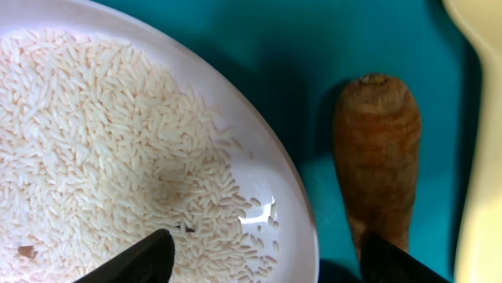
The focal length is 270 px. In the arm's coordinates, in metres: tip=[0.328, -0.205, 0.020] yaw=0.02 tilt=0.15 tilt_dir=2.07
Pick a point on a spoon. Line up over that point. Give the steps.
Spoon: at (494, 18)
Going straight down, the gripper lands at: (268, 219)
Gap right in the picture ≈ 0.064 m
Gap up in the picture ≈ 0.074 m
Picture right, in the arm's axes = (cos(yaw), sin(yaw)) = (cos(0.02), sin(0.02)) = (1.000, 0.020)
Picture up, in the arm's axes = (-sin(yaw), cos(yaw)) = (-0.020, 1.000)
Move = gap right · picture right + gap up · picture up = 0.064 · (1.000, 0.020) + 0.074 · (-0.020, 1.000) = (0.063, 0.075) m
New position = tip + move = (0.328, -0.205) + (0.063, 0.075) = (0.391, -0.130) m
Length of the move = √(0.063² + 0.075²) = 0.098 m
Already lined up (within 0.02 m)? 0.098 ≥ 0.02, so no
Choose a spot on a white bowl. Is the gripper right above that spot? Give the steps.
White bowl: at (266, 176)
Going straight down, the gripper lands at: (268, 219)
Gap right in the picture ≈ -0.001 m
Gap up in the picture ≈ 0.019 m
Picture right, in the arm's axes = (cos(yaw), sin(yaw)) = (cos(0.02), sin(0.02)) = (1.000, 0.020)
Picture up, in the arm's axes = (-sin(yaw), cos(yaw)) = (-0.020, 1.000)
Move = gap right · picture right + gap up · picture up = -0.001 · (1.000, 0.020) + 0.019 · (-0.020, 1.000) = (-0.001, 0.019) m
New position = tip + move = (0.328, -0.205) + (-0.001, 0.019) = (0.327, -0.186) m
Length of the move = √((-0.001)² + 0.019²) = 0.019 m
Lined up (within 0.02 m)? 0.019 < 0.02, so yes
